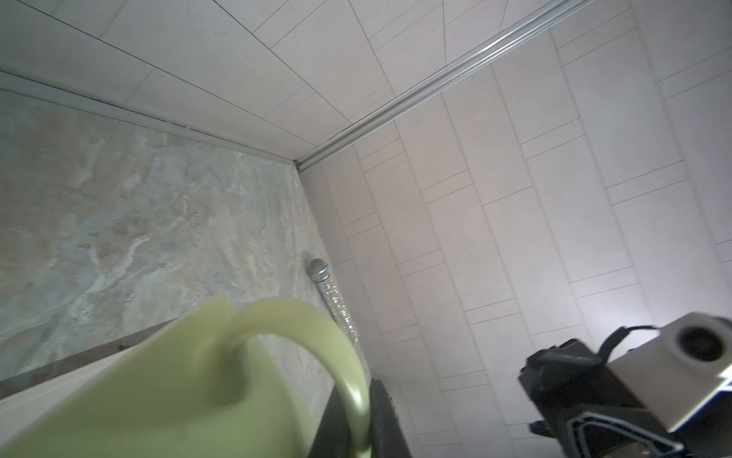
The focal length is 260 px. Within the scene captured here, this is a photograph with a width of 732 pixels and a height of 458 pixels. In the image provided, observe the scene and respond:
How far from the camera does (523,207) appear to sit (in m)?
0.641

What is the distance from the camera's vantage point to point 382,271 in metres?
0.772

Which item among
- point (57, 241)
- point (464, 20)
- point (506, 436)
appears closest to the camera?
point (57, 241)

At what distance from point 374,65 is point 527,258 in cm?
56.5

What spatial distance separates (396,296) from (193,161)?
0.592 metres

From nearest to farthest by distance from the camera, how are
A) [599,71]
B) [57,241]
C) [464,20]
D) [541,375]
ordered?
1. [541,375]
2. [57,241]
3. [464,20]
4. [599,71]

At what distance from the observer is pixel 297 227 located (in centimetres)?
65.4

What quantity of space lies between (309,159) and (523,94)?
1.920 feet

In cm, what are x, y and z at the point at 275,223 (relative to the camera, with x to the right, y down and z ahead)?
(-17.8, -4.3, 57.8)

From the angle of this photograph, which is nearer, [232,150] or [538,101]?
[232,150]

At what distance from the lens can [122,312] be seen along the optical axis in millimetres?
287

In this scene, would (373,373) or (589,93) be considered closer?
(589,93)

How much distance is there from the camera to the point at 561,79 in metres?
0.590

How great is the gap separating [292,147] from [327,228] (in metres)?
0.247

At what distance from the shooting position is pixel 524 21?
0.567m

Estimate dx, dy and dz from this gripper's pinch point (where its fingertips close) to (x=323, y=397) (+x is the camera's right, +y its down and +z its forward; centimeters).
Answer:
(-6.1, 24.9, 44.2)

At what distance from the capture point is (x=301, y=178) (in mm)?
825

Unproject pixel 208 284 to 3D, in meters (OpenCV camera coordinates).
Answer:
(-0.220, 0.057, 0.389)

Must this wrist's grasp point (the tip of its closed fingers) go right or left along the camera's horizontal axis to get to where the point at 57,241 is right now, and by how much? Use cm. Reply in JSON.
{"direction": "left", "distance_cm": 30.0}

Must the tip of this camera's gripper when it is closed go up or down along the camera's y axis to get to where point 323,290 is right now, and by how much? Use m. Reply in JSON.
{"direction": "down", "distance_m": 0.058}

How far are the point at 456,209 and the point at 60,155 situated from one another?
729 millimetres

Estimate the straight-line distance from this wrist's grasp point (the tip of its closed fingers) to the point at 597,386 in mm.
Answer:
247

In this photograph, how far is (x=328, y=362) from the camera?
2.67 inches

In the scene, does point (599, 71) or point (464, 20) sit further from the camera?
point (599, 71)

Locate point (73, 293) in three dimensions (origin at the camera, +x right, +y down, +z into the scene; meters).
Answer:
(-0.282, 0.046, 0.257)

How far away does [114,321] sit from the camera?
278 millimetres

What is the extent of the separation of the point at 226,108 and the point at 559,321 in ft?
2.894
